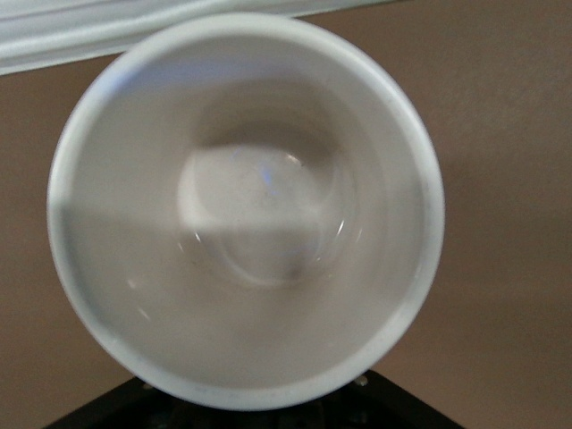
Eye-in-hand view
depth of point (433,164)
Use a full sentence. -> By my estimate, point (433,164) is 8.2 cm from the camera.
Measured from the camera, is point (21,337) farther than point (512,333)? -> Yes
Relative to point (309,253), how far back does point (551,276) sit? Use a full sentence. -> Relative to point (309,253), point (551,276) is further back by 7.1 cm.
I'm trying to figure out if point (224,409) or point (335,253) is closer to the camera. Which? Use a full sentence. -> For point (224,409) versus point (335,253), closer to the camera is point (224,409).
